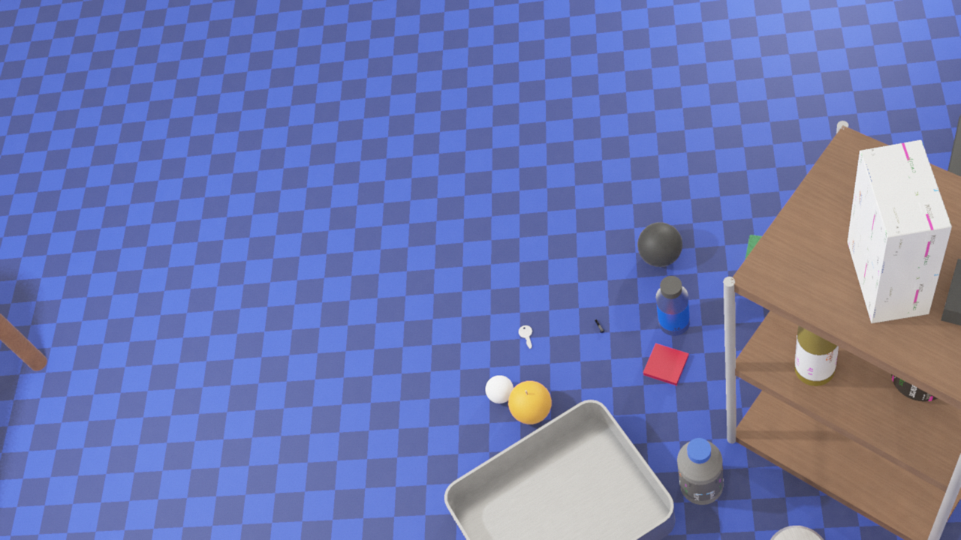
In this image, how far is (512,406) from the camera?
69.11 inches

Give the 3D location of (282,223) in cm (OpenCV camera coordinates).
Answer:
(-32.4, -7.6, 204.7)

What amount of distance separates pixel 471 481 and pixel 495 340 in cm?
23.9

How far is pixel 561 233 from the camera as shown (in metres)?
1.94

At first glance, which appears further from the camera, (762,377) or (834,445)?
(834,445)

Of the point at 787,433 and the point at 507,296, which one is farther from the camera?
the point at 507,296

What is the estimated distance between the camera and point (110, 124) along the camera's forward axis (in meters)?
2.23

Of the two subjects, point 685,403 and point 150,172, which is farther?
point 150,172

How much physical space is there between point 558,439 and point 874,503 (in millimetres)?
428

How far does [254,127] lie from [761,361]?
1.04m

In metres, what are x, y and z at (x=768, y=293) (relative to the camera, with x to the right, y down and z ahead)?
(0.308, 0.025, 1.341)

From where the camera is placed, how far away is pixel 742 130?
1981mm

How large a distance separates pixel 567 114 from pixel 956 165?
1.995 ft

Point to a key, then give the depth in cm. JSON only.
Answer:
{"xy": [525, 334], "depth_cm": 185.7}

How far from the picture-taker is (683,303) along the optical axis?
1752 mm

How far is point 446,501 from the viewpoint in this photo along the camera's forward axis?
1686mm

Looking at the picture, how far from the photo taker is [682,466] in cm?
161.5

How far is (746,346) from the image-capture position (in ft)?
5.06
